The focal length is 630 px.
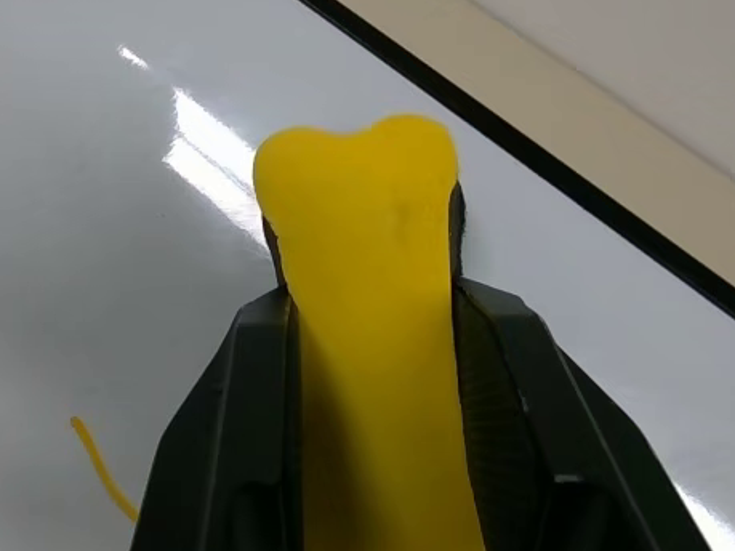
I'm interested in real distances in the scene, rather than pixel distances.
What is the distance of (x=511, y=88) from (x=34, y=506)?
4.77 inches

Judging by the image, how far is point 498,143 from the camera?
12.3 centimetres

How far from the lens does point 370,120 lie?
4.83 inches

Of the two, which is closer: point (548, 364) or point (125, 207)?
point (548, 364)

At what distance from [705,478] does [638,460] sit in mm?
54

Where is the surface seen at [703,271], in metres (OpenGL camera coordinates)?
(0.061, 0.001, -0.120)

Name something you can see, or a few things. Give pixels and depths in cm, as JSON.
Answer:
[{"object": "yellow eraser", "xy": [372, 348], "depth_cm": 9.3}, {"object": "drawings", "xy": [98, 466], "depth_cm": 11.4}]

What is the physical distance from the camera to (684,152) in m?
0.127

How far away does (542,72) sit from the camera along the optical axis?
0.129 metres

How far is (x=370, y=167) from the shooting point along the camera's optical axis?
0.322 feet

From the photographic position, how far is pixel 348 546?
93 mm

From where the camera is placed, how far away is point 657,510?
64 millimetres

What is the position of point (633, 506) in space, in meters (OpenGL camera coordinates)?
(0.025, -0.022, -0.064)

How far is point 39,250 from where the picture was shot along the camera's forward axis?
0.121 metres

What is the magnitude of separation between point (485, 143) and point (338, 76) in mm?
32

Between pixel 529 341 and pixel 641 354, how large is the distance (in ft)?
0.152

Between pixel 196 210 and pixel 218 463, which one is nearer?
pixel 218 463
